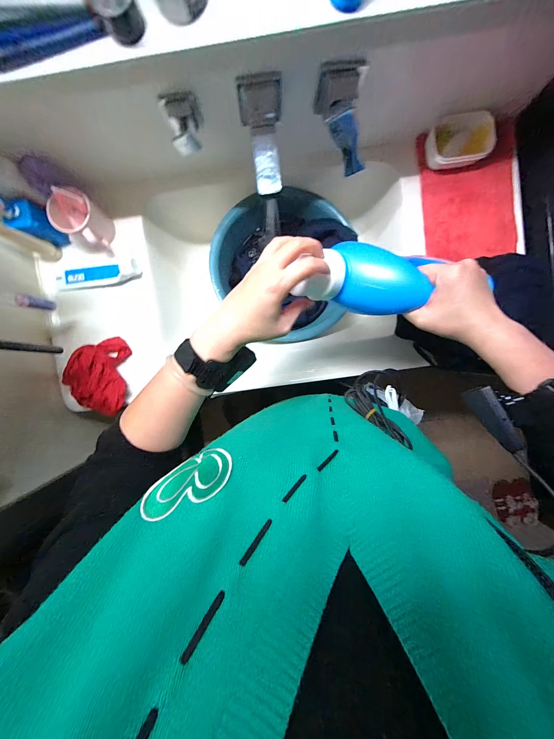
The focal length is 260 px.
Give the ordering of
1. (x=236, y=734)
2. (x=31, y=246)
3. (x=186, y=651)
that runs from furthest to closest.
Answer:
1. (x=31, y=246)
2. (x=186, y=651)
3. (x=236, y=734)

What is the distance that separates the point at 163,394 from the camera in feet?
0.910

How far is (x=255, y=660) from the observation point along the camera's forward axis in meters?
0.128

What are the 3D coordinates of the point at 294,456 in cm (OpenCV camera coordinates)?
(1.6, 8.1, 23.9)

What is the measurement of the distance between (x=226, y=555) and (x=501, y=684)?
0.488 feet

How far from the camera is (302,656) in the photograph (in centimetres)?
13.0

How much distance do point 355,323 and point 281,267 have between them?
434 millimetres

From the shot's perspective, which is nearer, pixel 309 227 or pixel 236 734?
pixel 236 734

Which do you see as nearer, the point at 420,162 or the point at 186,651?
the point at 186,651

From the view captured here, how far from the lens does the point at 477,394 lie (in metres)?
0.284

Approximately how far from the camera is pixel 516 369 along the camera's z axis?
25.6 cm

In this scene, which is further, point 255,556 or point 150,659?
point 255,556

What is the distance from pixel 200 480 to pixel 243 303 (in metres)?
0.173

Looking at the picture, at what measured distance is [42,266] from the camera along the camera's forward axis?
0.536 m

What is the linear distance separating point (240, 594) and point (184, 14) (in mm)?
512

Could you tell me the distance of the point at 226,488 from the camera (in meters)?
0.197

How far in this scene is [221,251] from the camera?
55.8cm

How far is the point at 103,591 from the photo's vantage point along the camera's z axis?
0.147 m

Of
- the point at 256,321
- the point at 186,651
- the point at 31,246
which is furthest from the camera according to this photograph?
the point at 31,246

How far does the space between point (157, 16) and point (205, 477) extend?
46.7cm

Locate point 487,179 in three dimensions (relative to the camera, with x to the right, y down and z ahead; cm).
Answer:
(41.8, -37.7, 50.7)

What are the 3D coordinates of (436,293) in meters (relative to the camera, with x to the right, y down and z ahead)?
(0.177, -0.085, 0.283)

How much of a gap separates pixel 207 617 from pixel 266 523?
5.8 centimetres
